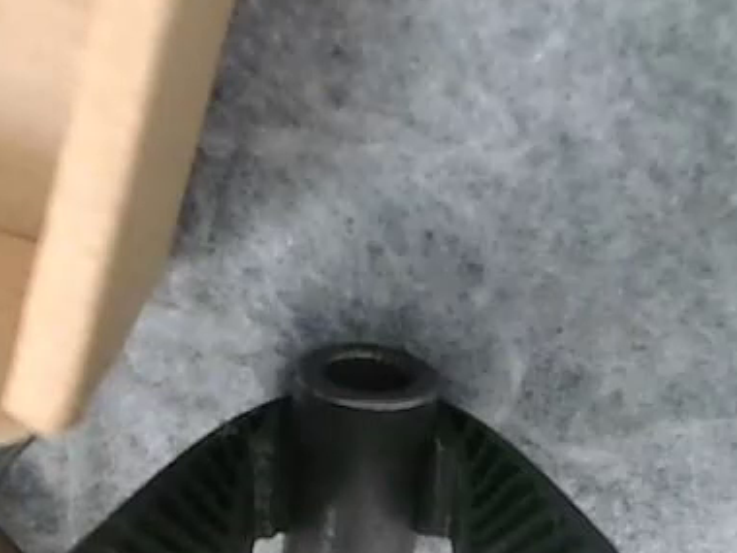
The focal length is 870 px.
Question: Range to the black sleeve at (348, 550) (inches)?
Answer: Roughly 4.3 inches.

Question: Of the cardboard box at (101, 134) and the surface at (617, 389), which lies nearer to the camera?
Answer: Pretty sure it's the cardboard box at (101, 134).

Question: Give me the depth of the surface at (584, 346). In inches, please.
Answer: The camera is 4.6 inches from the surface at (584, 346).

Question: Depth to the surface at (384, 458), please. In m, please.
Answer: Close to 0.104 meters.

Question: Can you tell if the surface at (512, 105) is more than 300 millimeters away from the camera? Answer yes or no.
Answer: no

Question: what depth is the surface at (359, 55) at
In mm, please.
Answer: 107 millimeters or so.

